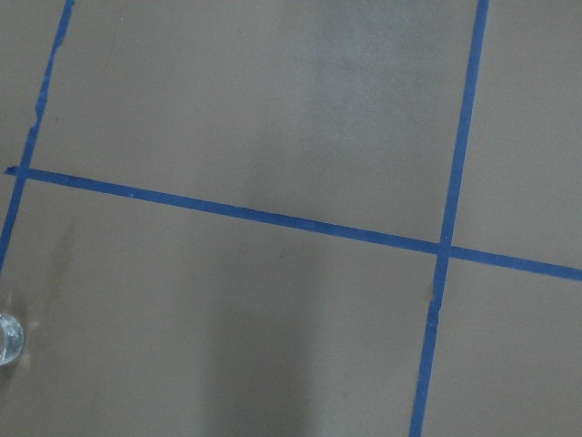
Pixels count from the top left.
<question>Need depth of the spot at pixel (328,269) from the camera. Answer in cm.</question>
<answer>37.5</answer>
<question>Can you tell how far the spot at pixel (77,84) is from the camera in cm?</question>
<answer>41.2</answer>
<question>need distance the spot at pixel (8,92) to the spot at pixel (421,70)
Answer in cm.</question>
<answer>40.3</answer>
<question>Using depth, how far is the spot at pixel (306,126) from the spot at pixel (328,269) in cm?</question>
<answer>13.4</answer>
<question>How far does the camera sit from the spot at pixel (8,92) in cm?</question>
<answer>41.6</answer>
